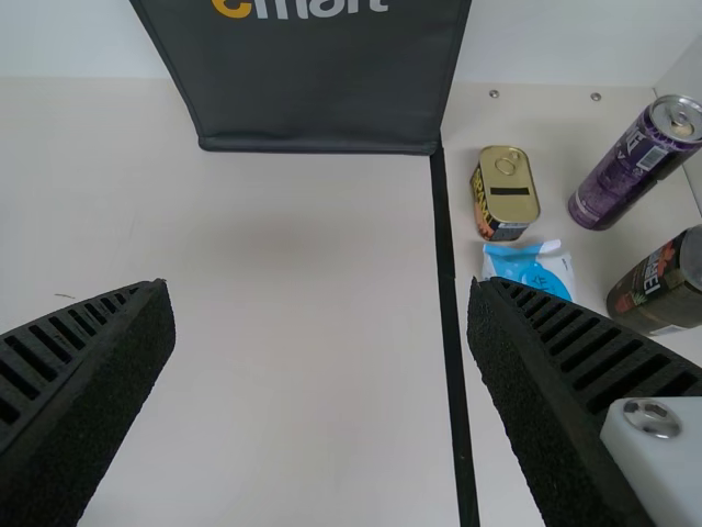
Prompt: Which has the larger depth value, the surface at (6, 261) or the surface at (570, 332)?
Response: surface at (6, 261)

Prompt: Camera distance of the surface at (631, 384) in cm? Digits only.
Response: 7.3

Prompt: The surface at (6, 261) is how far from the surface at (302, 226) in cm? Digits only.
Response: 33.0

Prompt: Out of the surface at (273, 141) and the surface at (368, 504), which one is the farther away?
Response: surface at (273, 141)

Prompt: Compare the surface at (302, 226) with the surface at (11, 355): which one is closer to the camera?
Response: surface at (11, 355)

